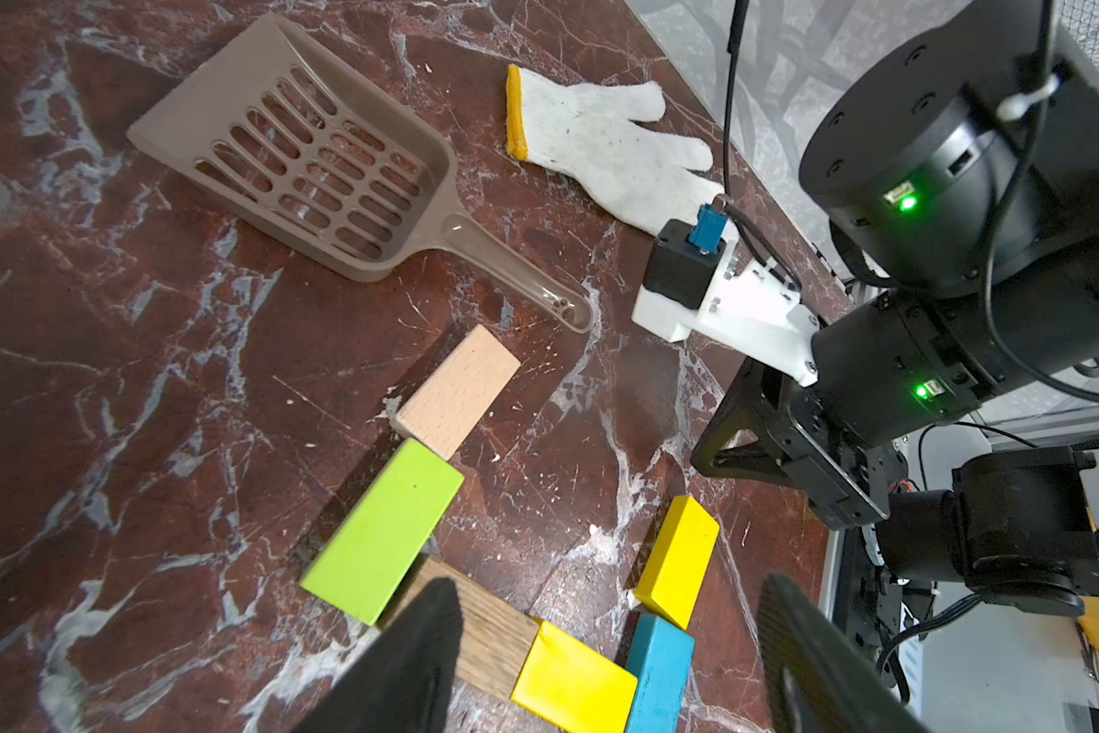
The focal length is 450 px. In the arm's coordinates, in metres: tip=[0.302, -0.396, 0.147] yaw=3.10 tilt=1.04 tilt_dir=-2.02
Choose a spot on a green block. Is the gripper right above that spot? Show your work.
Green block: at (360, 567)
Where the gripper would land: (436, 585)
Offset right in the image ~ -0.033 m
Offset up in the image ~ 0.006 m
Image right, in the arm's axes = (cos(yaw), sin(yaw)) = (cos(3.10), sin(3.10)) = (-0.999, 0.042)
Image up, in the arm's axes = (-sin(yaw), cos(yaw)) = (-0.042, -0.999)
Move = offset right * image right + offset up * image up = -0.033 * (-0.999, 0.042) + 0.006 * (-0.042, -0.999) = (0.033, -0.007) m
Goal = tip + move = (0.302, -0.396) + (0.033, -0.007) = (0.335, -0.403) m
Length of the move = sqrt(0.033**2 + (-0.007)**2) = 0.034 m
Lined up (within 0.02 m)? 0.034 >= 0.02, so no
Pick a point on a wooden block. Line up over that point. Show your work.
Wooden block: at (445, 408)
Where the gripper would land: (436, 585)
Offset right in the image ~ -0.012 m
Offset up in the image ~ 0.068 m
Image right, in the arm's axes = (cos(yaw), sin(yaw)) = (cos(3.10), sin(3.10)) = (-0.999, 0.042)
Image up, in the arm's axes = (-sin(yaw), cos(yaw)) = (-0.042, -0.999)
Move = offset right * image right + offset up * image up = -0.012 * (-0.999, 0.042) + 0.068 * (-0.042, -0.999) = (0.009, -0.068) m
Goal = tip + move = (0.302, -0.396) + (0.009, -0.068) = (0.311, -0.464) m
Length of the move = sqrt(0.009**2 + (-0.068)**2) = 0.069 m
Lined up to begin with (within 0.02 m)? 0.069 >= 0.02, so no
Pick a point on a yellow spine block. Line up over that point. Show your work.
Yellow spine block: at (570, 687)
Where the gripper would land: (436, 585)
Offset right in the image ~ 0.061 m
Offset up in the image ~ -0.040 m
Image right, in the arm's axes = (cos(yaw), sin(yaw)) = (cos(3.10), sin(3.10)) = (-0.999, 0.042)
Image up, in the arm's axes = (-sin(yaw), cos(yaw)) = (-0.042, -0.999)
Move = offset right * image right + offset up * image up = 0.061 * (-0.999, 0.042) + (-0.040) * (-0.042, -0.999) = (-0.059, 0.043) m
Goal = tip + move = (0.302, -0.396) + (-0.059, 0.043) = (0.243, -0.353) m
Length of the move = sqrt((-0.059)**2 + 0.043**2) = 0.073 m
Lined up to begin with (within 0.02 m)? 0.073 >= 0.02, so no
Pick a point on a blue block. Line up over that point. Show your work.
Blue block: at (660, 656)
Where the gripper would land: (436, 585)
Offset right in the image ~ 0.113 m
Offset up in the image ~ -0.033 m
Image right, in the arm's axes = (cos(yaw), sin(yaw)) = (cos(3.10), sin(3.10)) = (-0.999, 0.042)
Image up, in the arm's axes = (-sin(yaw), cos(yaw)) = (-0.042, -0.999)
Move = offset right * image right + offset up * image up = 0.113 * (-0.999, 0.042) + (-0.033) * (-0.042, -0.999) = (-0.112, 0.038) m
Goal = tip + move = (0.302, -0.396) + (-0.112, 0.038) = (0.190, -0.358) m
Length of the move = sqrt((-0.112)**2 + 0.038**2) = 0.118 m
Lined up to begin with (within 0.02 m)? 0.118 >= 0.02, so no
